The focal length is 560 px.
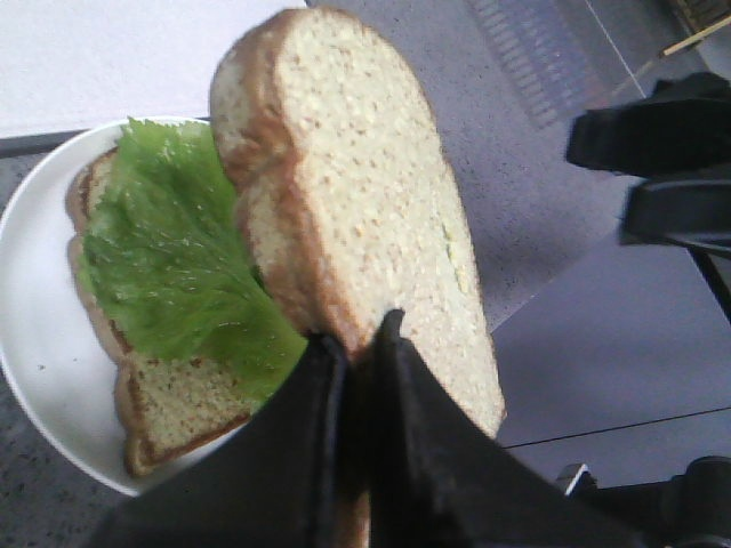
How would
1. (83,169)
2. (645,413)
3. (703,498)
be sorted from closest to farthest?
(83,169), (703,498), (645,413)

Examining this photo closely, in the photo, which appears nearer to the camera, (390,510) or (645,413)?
(390,510)

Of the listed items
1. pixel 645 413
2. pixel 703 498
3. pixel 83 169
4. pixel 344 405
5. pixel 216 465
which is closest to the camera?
pixel 216 465

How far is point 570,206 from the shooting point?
58.1 centimetres

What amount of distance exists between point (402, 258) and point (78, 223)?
0.543 feet

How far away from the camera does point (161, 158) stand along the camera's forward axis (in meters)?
0.254

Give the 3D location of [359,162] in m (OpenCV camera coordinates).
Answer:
(-0.002, -0.020, 0.131)

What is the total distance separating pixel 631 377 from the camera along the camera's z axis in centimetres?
103.1

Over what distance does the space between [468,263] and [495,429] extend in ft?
0.171

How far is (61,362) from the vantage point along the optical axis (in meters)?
0.222

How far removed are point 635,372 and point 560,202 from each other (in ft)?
1.985

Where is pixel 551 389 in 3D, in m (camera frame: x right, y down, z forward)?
(0.373, 0.286, 1.140)

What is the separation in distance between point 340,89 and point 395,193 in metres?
0.029

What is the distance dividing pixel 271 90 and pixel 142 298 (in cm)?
14.7

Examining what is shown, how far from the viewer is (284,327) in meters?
0.249

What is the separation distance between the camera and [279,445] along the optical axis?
0.075 meters

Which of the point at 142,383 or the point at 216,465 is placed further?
the point at 142,383

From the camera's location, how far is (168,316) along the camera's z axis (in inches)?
9.08

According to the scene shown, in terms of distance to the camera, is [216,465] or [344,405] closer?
[216,465]

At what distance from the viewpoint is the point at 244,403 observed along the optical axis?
23.5 centimetres

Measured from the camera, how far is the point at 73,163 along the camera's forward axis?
245 mm

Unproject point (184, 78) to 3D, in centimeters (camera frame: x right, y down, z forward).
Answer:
(-10.2, -9.6, 31.6)

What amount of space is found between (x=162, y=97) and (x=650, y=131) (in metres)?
0.240
